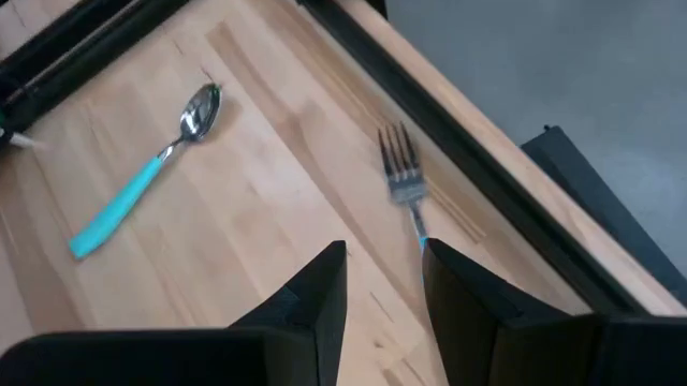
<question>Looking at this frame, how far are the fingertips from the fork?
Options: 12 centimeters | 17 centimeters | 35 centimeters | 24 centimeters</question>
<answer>17 centimeters</answer>
